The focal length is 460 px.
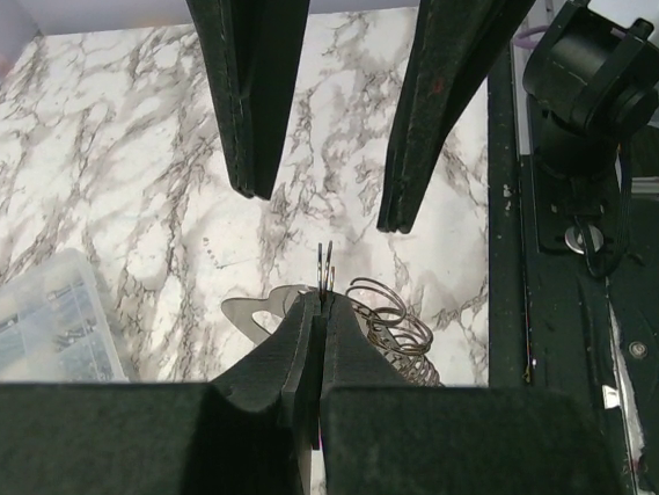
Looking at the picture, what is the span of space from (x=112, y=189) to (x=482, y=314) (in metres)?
0.423

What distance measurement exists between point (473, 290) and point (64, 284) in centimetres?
36.8

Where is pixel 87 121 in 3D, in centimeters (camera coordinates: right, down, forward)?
(-31.7, -16.5, 60.1)

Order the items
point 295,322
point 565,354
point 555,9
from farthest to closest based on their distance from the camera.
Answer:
point 555,9, point 565,354, point 295,322

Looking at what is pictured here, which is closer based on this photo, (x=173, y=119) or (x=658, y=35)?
(x=658, y=35)

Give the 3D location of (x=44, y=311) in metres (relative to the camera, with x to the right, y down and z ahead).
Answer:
(-0.258, 0.058, 0.416)

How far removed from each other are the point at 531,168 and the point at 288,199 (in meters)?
0.239

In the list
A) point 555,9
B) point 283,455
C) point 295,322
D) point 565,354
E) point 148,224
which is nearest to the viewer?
point 283,455

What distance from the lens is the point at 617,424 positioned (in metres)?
0.306

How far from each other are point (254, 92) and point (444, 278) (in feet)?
1.016

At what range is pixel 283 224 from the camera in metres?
0.452

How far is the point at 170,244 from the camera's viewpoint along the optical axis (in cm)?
46.7

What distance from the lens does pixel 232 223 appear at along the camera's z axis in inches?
18.33

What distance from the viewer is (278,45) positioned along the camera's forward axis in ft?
0.386

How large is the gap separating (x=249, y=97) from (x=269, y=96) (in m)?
0.012

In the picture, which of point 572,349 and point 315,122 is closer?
point 572,349

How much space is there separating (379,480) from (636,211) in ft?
1.442

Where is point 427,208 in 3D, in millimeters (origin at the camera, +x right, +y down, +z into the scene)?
(93, -37, 428)

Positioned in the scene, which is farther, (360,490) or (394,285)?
(394,285)

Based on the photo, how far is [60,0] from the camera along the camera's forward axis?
2.337ft

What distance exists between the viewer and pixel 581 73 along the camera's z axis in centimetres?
30.5

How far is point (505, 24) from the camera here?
11.4 centimetres

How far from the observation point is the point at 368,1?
2.061 ft
